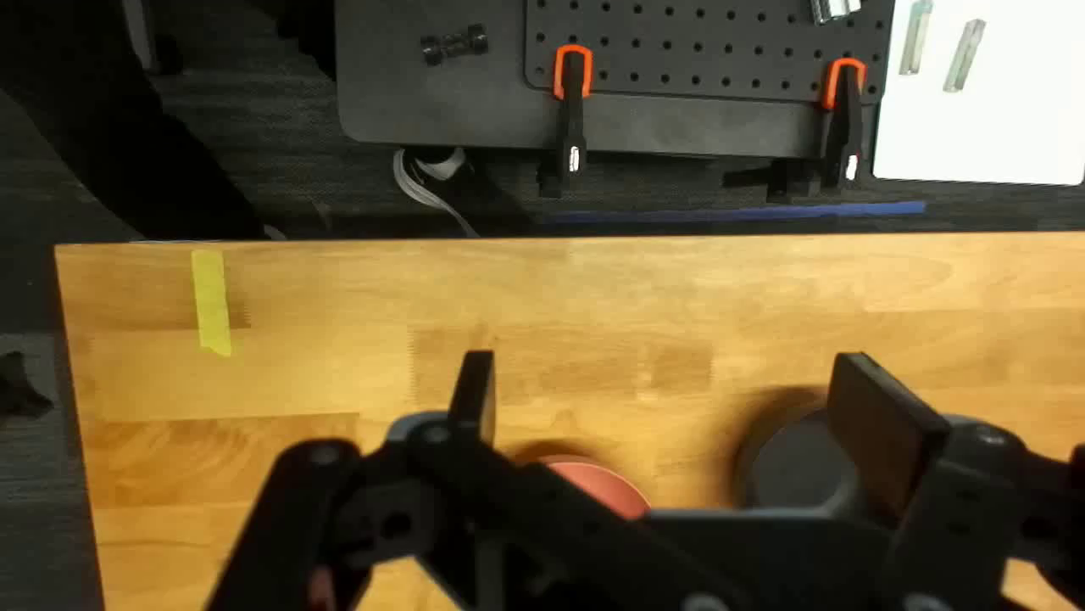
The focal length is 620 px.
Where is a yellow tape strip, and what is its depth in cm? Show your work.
Pixel: (208, 268)
Edges: (206, 250), (215, 352)
Apparent size = sqrt((215 - 206)**2 + (352 - 250)**2) = 102 px
Real size ~ 8.6 cm
Depth = focal length * real size / apparent size = 620 * 8.6 / 102 = 52.3 cm
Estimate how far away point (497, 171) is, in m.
1.34
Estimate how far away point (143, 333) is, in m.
0.52
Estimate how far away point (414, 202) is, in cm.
134.8
